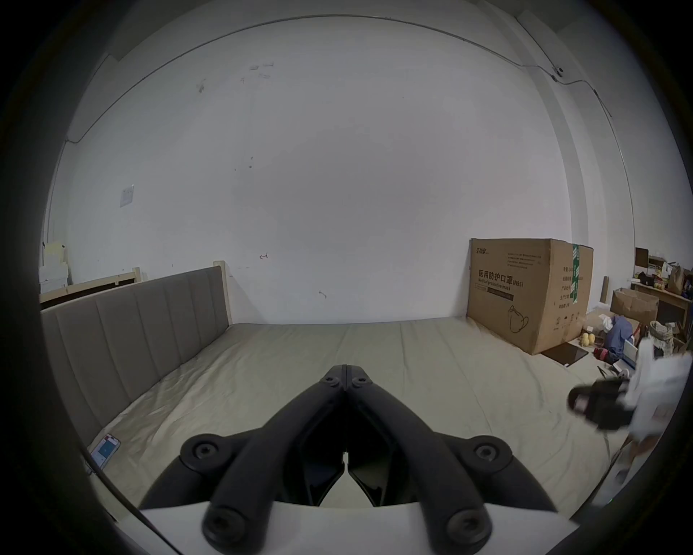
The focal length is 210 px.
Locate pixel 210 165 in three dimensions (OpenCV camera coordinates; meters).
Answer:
(-0.877, -0.726, 0.995)

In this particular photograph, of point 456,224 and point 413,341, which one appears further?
point 456,224

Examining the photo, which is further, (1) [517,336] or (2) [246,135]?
(2) [246,135]

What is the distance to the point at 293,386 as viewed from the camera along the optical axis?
0.582 m

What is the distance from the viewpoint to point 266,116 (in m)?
0.964

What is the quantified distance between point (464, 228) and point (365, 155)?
2.420ft

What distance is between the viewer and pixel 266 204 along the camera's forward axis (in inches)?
41.67

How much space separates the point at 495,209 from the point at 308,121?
1312 mm

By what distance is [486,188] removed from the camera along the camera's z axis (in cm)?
105.8

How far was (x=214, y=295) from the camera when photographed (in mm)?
953

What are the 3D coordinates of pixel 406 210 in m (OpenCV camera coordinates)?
(0.334, -0.383, 1.088)

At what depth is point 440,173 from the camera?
1.050 metres

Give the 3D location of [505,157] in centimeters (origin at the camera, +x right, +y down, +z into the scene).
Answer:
(113.9, -87.0, 100.9)

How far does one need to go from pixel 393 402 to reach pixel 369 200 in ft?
3.660

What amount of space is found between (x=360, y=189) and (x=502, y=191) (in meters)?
0.993

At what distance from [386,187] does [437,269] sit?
0.561 metres

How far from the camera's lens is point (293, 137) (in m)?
1.000

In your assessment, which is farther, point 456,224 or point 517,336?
point 456,224

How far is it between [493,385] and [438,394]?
203mm

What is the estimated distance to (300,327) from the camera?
1.089 metres

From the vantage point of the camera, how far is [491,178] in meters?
1.044
